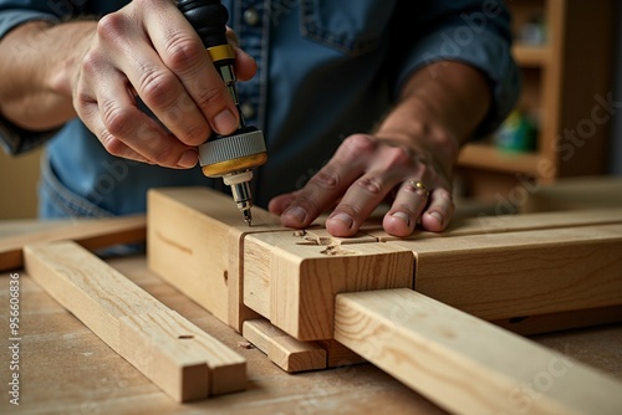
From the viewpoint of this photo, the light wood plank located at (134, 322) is 117 centimeters away.
